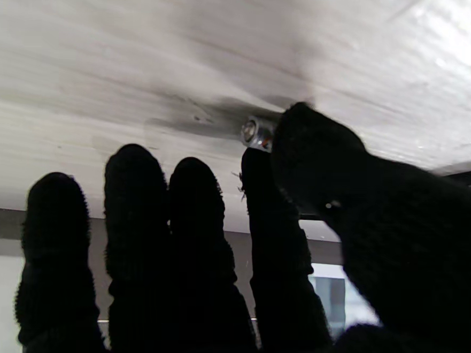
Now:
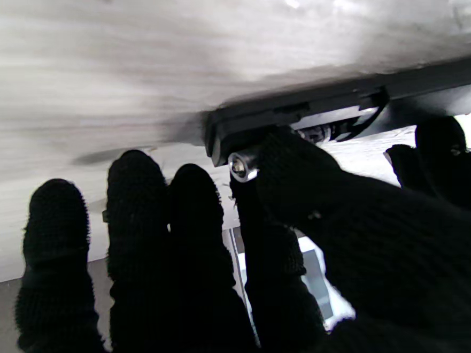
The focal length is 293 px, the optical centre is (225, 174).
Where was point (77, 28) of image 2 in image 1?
[409, 160]
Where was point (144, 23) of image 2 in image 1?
[431, 163]
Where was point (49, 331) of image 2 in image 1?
on the gripper
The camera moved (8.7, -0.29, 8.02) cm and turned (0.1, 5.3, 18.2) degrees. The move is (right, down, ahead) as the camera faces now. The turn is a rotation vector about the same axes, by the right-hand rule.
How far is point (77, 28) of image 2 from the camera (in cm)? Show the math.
Match in image 1: (409, 160)
Lens distortion: small
With the camera's turn undone = (409, 160) rotated by (-0.1, -5.3, -18.2) degrees = (361, 111)
Disparity in x = 361 − 77 = 284 px
Pixels from centre = 361 − 225 = 136 px
Depth = (focal length × move right − pixels from centre × move ahead) ÷ disparity = (293 × 8.7 − 136 × 8.02) ÷ 284 = (2549.1 − 1090.72) ÷ 284 = 1458.38 ÷ 284 = 5.1 cm
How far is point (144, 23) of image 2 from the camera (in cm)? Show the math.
Match in image 1: (431, 163)
Lens distortion: small
With the camera's turn undone = (431, 163) rotated by (-0.1, -5.3, -18.2) degrees = (381, 108)
Disparity in x = 381 − 144 = 237 px
Pixels from centre = 381 − 225 = 156 px
Depth = (focal length × move right − pixels from centre × move ahead) ÷ disparity = (293 × 8.7 − 156 × 8.02) ÷ 237 = (2549.1 − 1251.12) ÷ 237 = 1297.98 ÷ 237 = 5.5 cm
